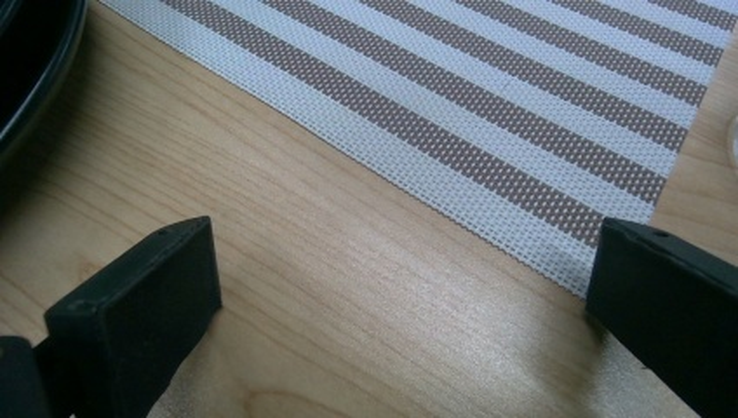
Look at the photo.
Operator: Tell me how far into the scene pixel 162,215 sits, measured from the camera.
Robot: Around 10.7 cm
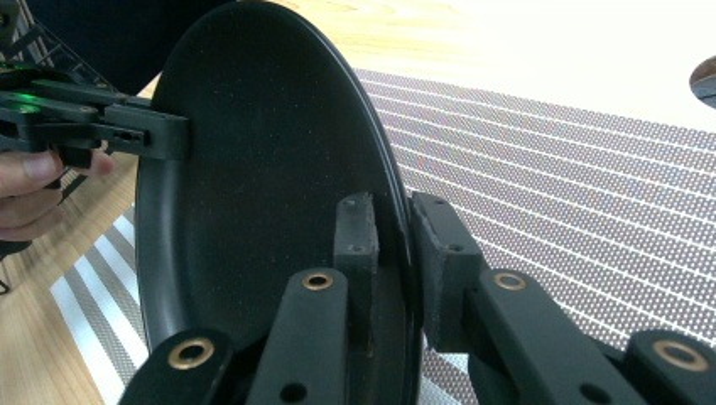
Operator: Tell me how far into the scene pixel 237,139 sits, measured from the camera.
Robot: Around 18.6 cm
